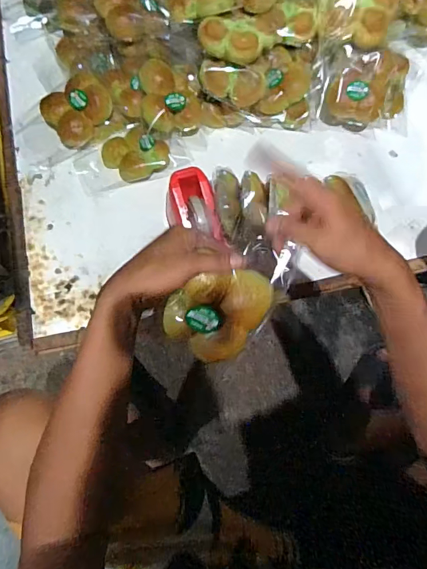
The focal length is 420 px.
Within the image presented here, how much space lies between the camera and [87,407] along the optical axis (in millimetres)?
383

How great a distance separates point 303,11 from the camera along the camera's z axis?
0.737 meters

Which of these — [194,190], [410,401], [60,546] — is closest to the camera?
[60,546]

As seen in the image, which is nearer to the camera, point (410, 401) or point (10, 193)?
point (410, 401)

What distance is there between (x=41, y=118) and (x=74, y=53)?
0.146 meters

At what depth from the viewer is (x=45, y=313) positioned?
67.8 centimetres

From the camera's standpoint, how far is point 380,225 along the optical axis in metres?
0.750

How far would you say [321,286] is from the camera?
705 mm

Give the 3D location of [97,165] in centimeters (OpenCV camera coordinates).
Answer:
(-20.9, -21.4, 74.8)

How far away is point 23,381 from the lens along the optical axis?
0.907 m

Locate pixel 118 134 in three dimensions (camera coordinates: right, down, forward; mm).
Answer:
(-174, -274, 757)

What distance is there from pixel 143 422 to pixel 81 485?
54.6cm

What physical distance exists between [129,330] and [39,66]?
670mm

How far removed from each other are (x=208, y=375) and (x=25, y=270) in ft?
1.429

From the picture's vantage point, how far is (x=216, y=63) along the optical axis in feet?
2.292

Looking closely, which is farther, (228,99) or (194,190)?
(228,99)

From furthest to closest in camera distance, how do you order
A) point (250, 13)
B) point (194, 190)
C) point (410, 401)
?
point (250, 13) → point (194, 190) → point (410, 401)

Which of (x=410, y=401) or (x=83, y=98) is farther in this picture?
(x=83, y=98)

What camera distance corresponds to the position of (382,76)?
0.715 metres

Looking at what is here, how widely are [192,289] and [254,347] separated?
1.717 ft

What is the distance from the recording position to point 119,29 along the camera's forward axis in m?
0.723

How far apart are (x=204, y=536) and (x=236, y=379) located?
45.7cm

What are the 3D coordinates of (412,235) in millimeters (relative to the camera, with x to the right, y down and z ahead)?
(360, -88, 748)
